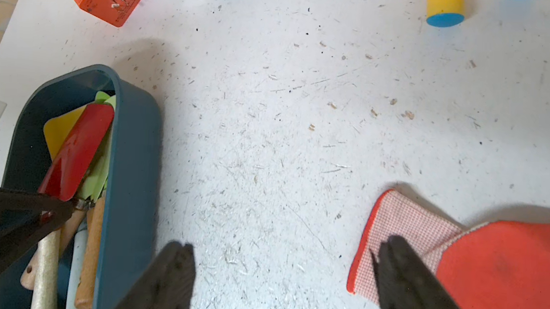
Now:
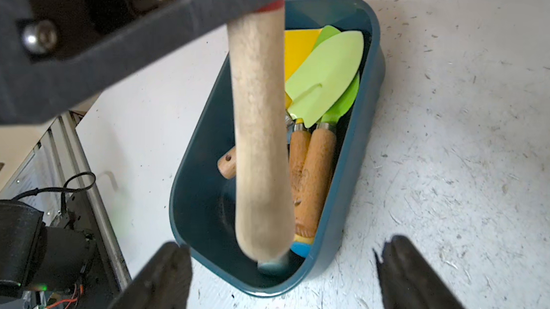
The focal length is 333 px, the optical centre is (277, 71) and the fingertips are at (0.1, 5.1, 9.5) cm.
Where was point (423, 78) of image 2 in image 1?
[192, 108]
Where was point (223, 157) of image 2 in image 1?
[24, 271]
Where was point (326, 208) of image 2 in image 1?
[98, 275]
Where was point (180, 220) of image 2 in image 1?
out of view
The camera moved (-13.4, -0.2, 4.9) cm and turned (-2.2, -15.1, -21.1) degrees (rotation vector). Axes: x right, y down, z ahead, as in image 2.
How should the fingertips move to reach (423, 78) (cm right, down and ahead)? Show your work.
In image 1: (192, 108)
Lens distortion: small
With the camera's turn undone = (192, 108) rotated by (2.2, 15.1, 21.1) degrees = (275, 78)
Shift in x = 275 - 423 = -148 px
Pixels from centre = 275 - 277 = -2 px
Depth = (focal length * move right - pixels from centre * move ahead) / shift = (333 * (-13.4) - (-2) * 4.9) / (-148) = (-4462.2 - (-9.8)) / (-148) = -4452.4 / (-148) = 30.1 cm
Right of the camera = (x - centre x) * depth / focal length = (423 - 277) * 30.1 / 333 = 13.2 cm
Down from the camera = (y - centre y) * depth / focal length = (78 - 71) * 30.1 / 333 = 0.6 cm
Offset = (right, down, depth) - fingertips = (13.2, 0.6, 30.1) - (0.1, 5.1, 9.5) = (13.1, -4.5, 20.6) cm
If I closed now, would that point be between the fingertips? no
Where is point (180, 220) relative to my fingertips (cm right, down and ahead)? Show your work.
In image 1: out of view, so can't triangulate
Depth ~ 30.2 cm
Right of the camera ~ -8.8 cm
Down from the camera ~ 12.7 cm
Offset = (right, down, depth) - fingertips = (-8.8, 12.7, 30.2) - (0.1, 5.1, 9.5) = (-8.9, 7.6, 20.7) cm
If I closed now, would that point be between the fingertips? no
